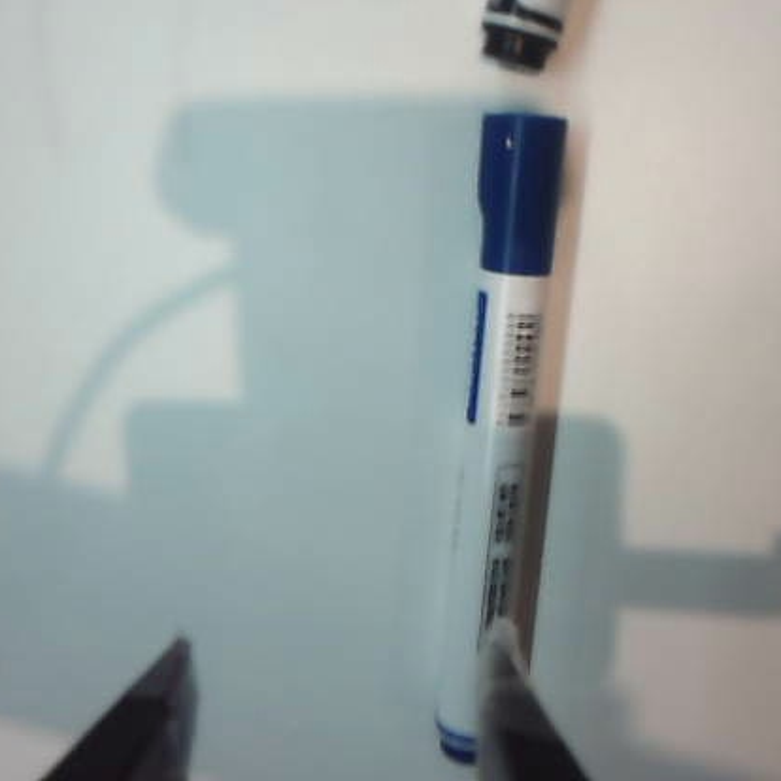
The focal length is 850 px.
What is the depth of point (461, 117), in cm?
17.7
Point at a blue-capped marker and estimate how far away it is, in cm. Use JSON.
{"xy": [523, 144], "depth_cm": 16.4}
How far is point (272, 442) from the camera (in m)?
0.20
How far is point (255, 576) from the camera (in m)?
0.21
